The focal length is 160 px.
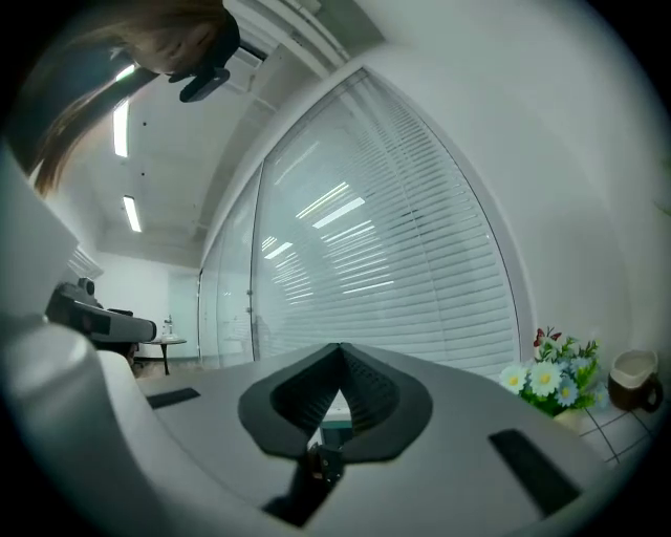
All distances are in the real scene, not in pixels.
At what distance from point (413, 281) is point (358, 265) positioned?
16.2 cm

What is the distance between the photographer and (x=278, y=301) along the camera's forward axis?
27.01 inches

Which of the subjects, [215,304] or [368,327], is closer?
[368,327]

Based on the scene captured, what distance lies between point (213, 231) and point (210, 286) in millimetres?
1203

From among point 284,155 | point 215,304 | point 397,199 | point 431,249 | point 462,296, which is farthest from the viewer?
point 215,304

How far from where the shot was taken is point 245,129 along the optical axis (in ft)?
5.308

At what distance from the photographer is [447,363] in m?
0.274

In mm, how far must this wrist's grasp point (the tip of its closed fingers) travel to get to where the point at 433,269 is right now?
313

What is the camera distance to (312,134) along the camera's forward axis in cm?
75.0

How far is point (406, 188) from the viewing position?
38.6 cm

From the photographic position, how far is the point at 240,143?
1.794m

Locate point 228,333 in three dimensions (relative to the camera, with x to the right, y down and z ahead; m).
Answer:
(-0.941, 0.566, 1.129)

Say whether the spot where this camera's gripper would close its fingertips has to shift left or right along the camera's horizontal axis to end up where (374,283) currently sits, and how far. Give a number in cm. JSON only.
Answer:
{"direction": "right", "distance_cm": 10.2}

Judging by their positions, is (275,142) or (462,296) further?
(275,142)

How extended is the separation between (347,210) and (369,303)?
0.304 meters

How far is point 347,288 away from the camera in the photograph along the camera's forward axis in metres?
0.466

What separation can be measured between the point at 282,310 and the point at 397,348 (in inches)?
19.49

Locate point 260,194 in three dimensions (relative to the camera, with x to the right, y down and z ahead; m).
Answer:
(-0.582, -0.533, 1.050)

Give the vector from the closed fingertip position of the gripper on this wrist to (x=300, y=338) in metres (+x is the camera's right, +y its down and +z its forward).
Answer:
(-0.140, 0.221, 0.459)

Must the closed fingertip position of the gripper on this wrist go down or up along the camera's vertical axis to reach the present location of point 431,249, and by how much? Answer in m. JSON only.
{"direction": "up", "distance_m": 0.093}

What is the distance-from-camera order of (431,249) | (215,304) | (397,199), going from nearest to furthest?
(431,249) → (397,199) → (215,304)

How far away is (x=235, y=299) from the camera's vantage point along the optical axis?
3.475ft

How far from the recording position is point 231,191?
76.66 inches

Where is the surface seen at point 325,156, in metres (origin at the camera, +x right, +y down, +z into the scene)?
(-0.061, -0.494, 0.631)

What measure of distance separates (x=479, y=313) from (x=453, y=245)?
0.497ft

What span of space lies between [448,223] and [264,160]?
1481 millimetres
